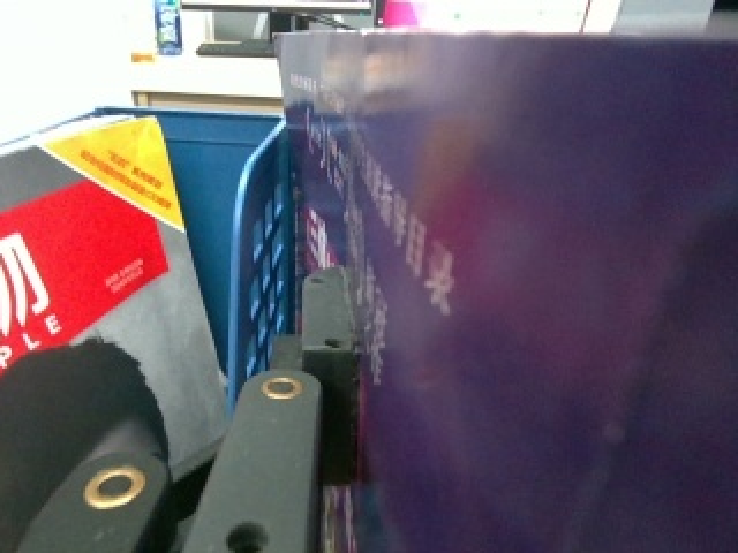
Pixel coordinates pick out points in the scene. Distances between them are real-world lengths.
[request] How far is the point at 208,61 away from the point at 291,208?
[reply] 1301 millimetres
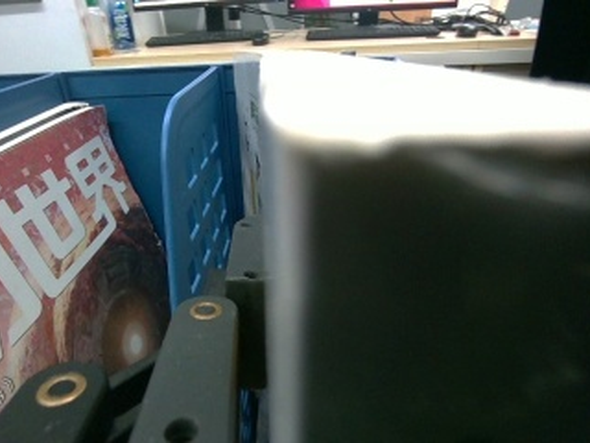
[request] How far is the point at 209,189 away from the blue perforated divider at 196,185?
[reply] 21 millimetres
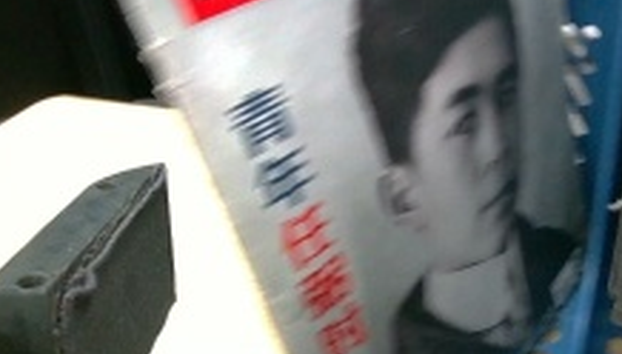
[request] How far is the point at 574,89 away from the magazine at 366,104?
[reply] 157 millimetres
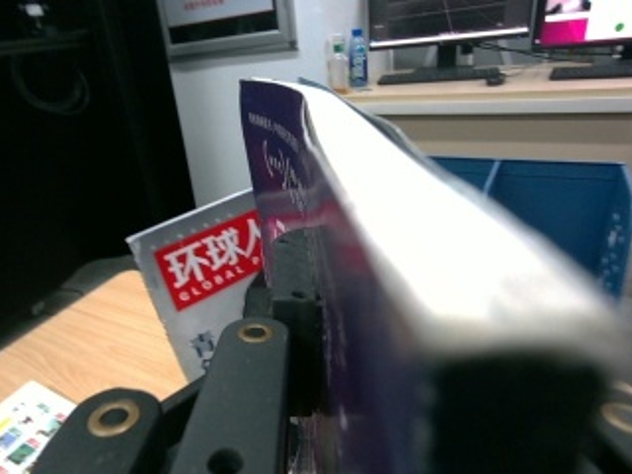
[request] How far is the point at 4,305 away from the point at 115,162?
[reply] 681 millimetres
